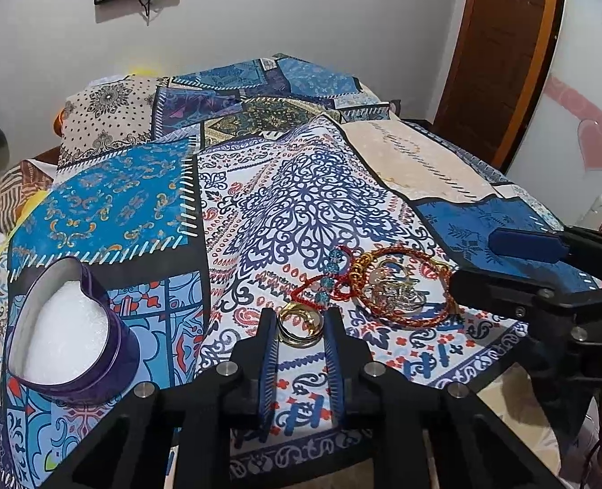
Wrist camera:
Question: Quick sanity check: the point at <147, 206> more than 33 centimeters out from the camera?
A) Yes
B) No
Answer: B

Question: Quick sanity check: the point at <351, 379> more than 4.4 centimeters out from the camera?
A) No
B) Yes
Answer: B

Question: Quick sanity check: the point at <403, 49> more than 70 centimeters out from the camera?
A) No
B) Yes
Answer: B

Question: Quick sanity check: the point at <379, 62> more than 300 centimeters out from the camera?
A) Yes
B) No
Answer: B

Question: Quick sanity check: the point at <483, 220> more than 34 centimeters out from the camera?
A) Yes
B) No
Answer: B

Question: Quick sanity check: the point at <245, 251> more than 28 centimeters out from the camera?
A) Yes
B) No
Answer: B

